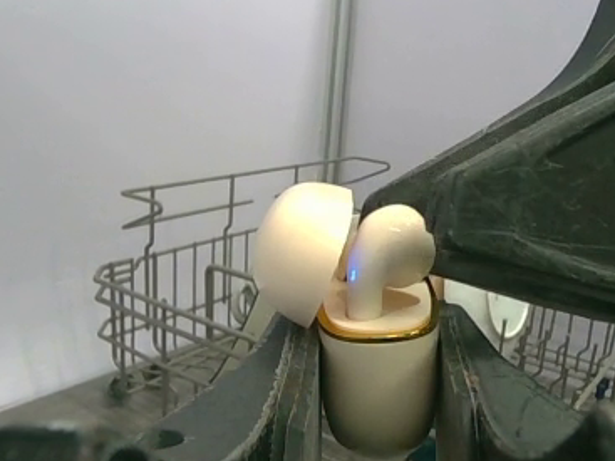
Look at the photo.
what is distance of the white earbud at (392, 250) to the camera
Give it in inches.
Looks like 4.5 in.
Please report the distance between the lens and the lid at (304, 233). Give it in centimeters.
The depth is 10.9 cm.
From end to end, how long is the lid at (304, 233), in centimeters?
Roughly 2.3 cm.
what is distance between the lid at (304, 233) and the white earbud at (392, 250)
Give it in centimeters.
Roughly 1.6 cm.
